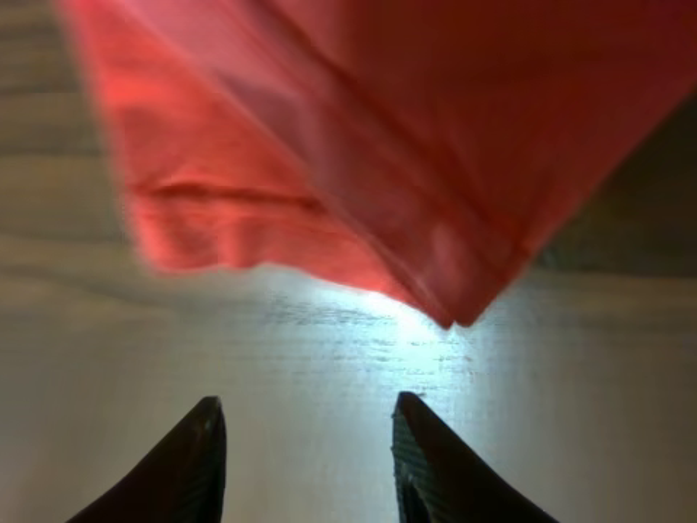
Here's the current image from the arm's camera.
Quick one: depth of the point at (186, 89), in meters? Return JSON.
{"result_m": 0.092}
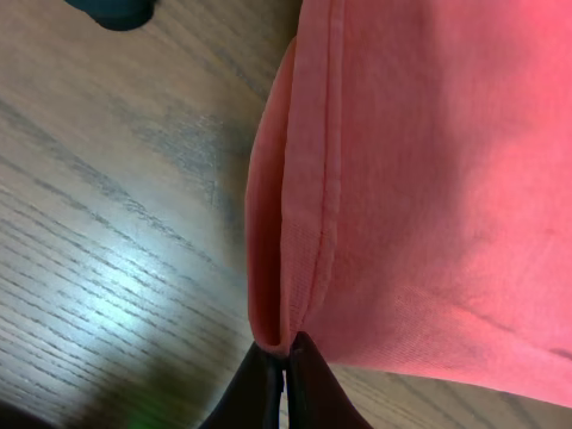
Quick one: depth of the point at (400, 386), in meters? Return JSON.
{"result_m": 0.222}
